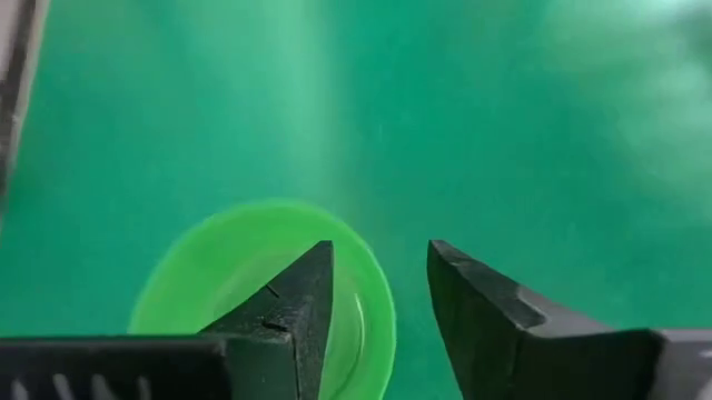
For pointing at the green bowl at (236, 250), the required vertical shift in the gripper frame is down.
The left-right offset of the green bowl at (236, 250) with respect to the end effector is 8cm to the left.
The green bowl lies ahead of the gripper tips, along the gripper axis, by 9cm.
